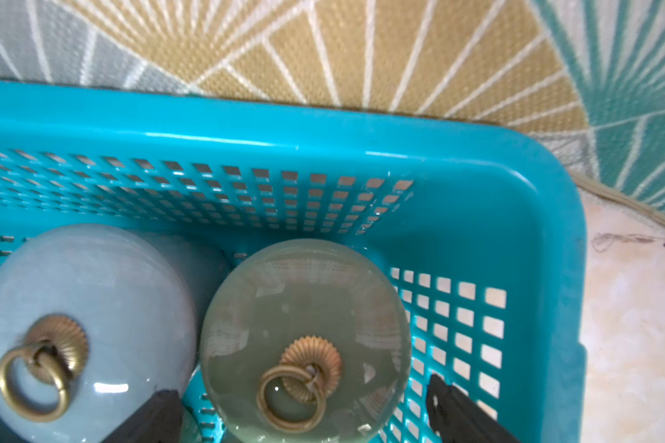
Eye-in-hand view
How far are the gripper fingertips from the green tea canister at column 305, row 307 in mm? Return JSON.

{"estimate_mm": 32}

